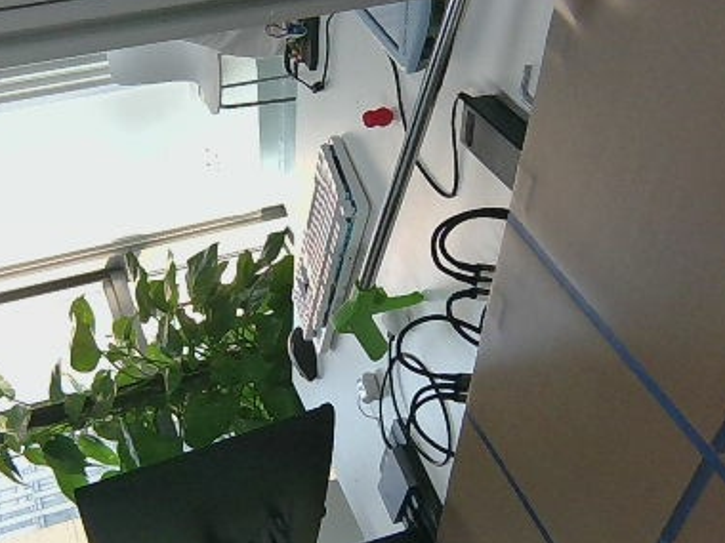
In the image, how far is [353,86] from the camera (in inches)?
44.27

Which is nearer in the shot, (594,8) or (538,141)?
(594,8)

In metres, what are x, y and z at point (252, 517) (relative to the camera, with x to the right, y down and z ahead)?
(-0.143, 0.321, 1.145)

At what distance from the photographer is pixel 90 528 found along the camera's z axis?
3.327 ft

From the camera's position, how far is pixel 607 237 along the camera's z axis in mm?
580

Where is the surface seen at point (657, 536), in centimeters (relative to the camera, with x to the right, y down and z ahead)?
(19.7, 17.8, 60.7)

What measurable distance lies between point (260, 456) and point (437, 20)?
21.26 inches

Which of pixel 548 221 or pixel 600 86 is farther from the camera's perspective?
pixel 548 221

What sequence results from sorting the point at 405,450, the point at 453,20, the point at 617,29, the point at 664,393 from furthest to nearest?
the point at 405,450, the point at 453,20, the point at 664,393, the point at 617,29

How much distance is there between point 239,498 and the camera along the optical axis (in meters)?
1.100

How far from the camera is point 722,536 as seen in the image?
1.789ft

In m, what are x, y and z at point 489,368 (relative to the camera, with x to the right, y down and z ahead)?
(0.110, 0.085, 0.786)

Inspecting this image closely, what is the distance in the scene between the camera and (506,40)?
0.777 m

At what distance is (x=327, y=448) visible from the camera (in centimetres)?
110.7

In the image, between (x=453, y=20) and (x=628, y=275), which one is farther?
(x=453, y=20)

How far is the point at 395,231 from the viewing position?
44.07 inches

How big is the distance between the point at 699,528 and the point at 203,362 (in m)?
2.638

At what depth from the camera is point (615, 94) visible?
21.21 inches

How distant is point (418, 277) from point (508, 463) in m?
0.334

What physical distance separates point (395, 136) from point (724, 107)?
1.956 feet

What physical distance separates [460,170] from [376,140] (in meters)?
0.216

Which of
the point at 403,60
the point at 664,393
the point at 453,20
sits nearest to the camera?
the point at 664,393

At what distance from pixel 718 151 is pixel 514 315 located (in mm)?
269
